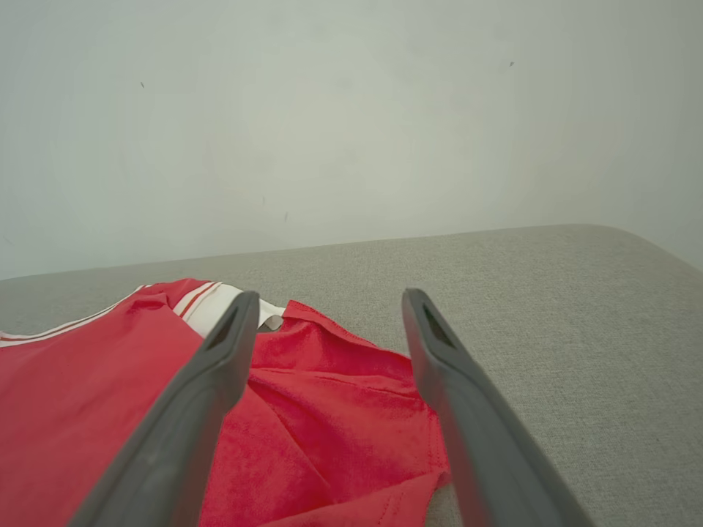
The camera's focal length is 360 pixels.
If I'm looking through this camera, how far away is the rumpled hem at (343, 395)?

About 22.7 centimeters.

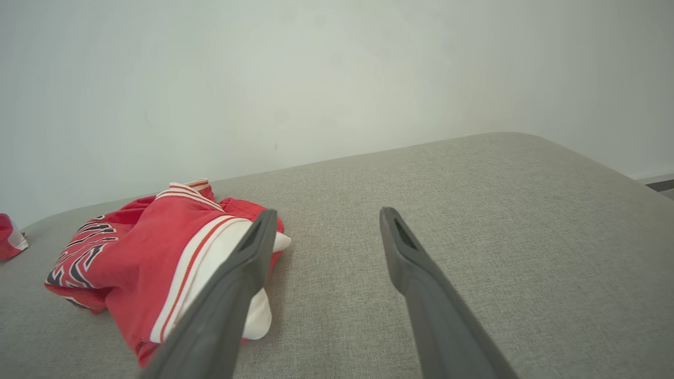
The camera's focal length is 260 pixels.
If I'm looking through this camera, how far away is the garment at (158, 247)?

About 19.2 centimeters.

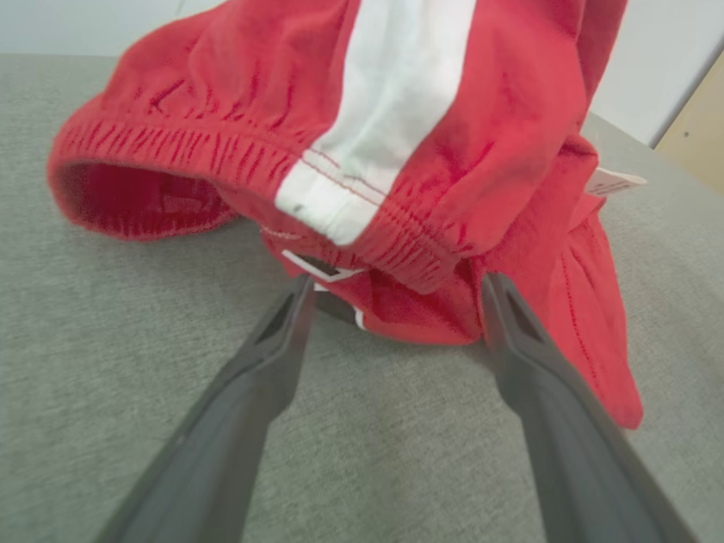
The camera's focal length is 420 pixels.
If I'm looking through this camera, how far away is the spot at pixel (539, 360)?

About 7.4 centimeters.

